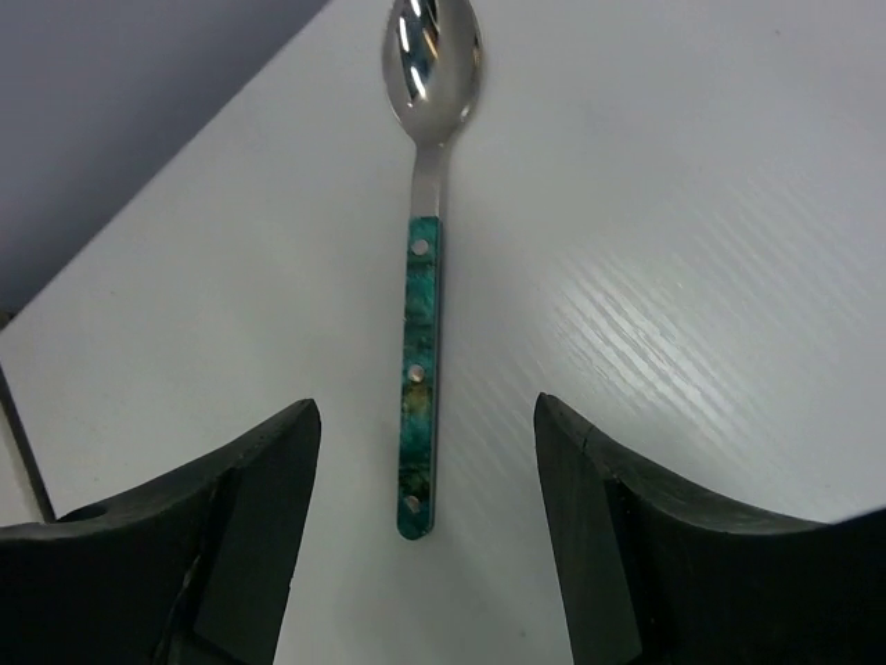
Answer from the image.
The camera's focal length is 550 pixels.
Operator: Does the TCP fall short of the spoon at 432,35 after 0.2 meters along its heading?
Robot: nope
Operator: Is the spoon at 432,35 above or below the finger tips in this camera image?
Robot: above
